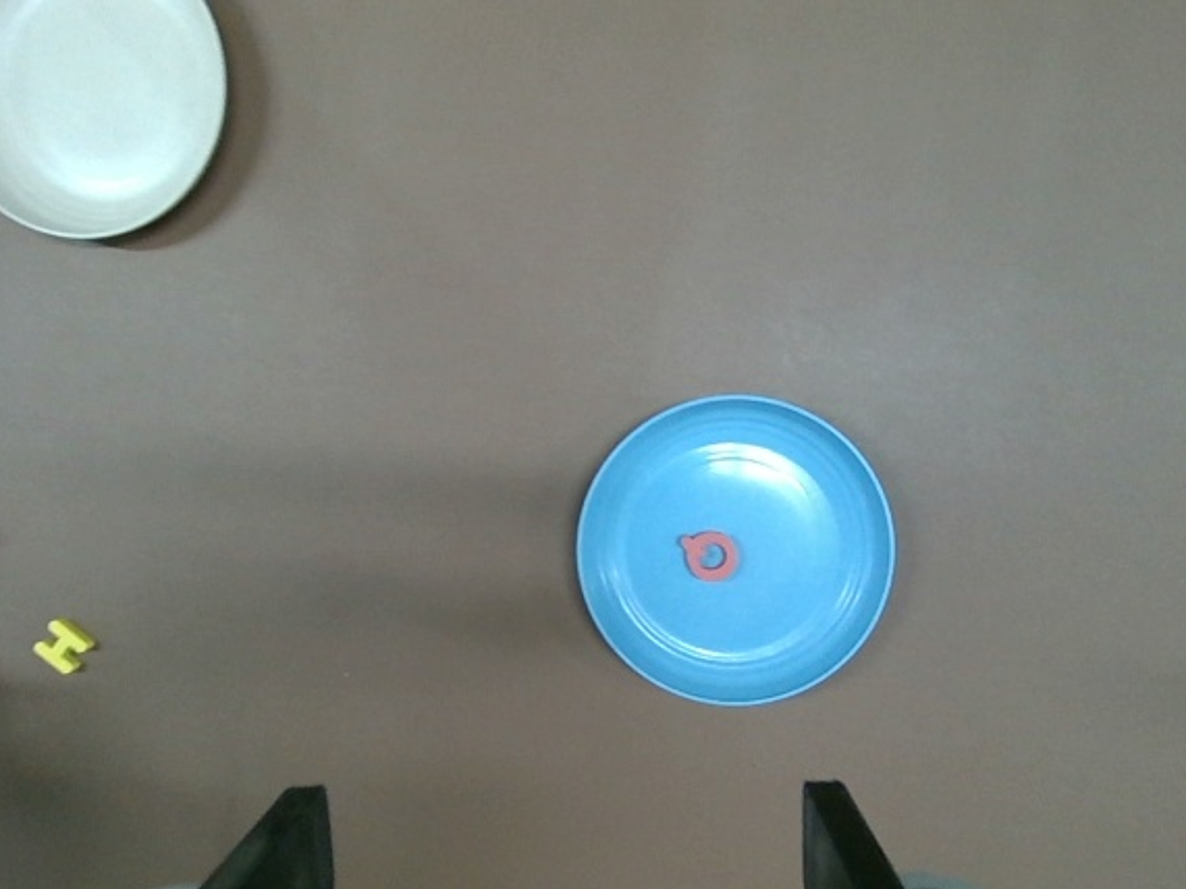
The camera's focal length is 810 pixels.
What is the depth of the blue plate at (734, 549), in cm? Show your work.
Physical size ~ 19.7 cm
Opposite edges: (578, 551), (894, 551)
Apparent size = 894 - 578 = 316 px
Depth = focal length * physical size / apparent size = 810 * 19.7 / 316 = 50.5 cm
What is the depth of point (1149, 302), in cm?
49.0
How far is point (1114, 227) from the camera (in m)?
0.49
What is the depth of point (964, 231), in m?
0.50
